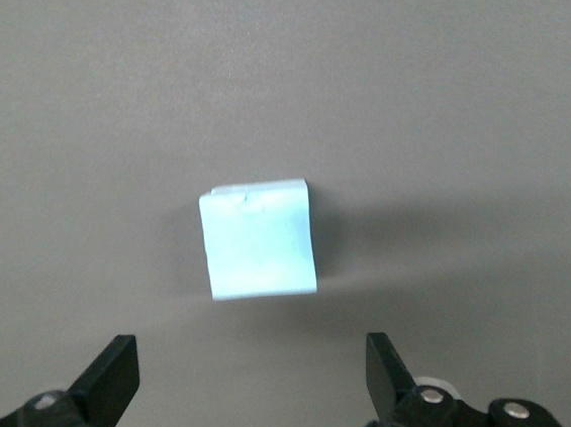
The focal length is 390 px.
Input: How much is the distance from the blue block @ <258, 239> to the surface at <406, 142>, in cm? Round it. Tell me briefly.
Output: The estimated distance from the surface at <406, 142> to the blue block @ <258, 239> is 12 cm.
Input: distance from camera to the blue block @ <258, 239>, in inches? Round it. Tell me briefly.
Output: The z-distance from the camera to the blue block @ <258, 239> is 8 in.
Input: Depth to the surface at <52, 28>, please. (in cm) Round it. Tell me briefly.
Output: The camera is separated from the surface at <52, 28> by 25 cm.
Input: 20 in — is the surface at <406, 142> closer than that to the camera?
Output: yes
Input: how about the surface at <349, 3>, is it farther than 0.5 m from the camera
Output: no
